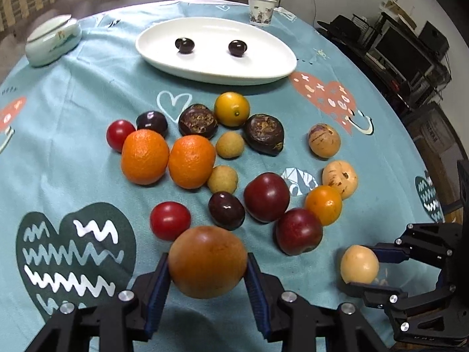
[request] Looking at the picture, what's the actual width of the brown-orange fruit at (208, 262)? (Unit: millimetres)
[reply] 41 mm
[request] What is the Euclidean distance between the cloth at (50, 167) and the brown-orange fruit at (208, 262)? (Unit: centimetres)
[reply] 19.7 cm
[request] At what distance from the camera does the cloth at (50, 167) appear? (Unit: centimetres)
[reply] 17.0 cm
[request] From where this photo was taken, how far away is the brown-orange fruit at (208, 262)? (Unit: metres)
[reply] 0.094 m
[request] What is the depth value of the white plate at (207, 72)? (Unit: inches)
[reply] 7.6 in
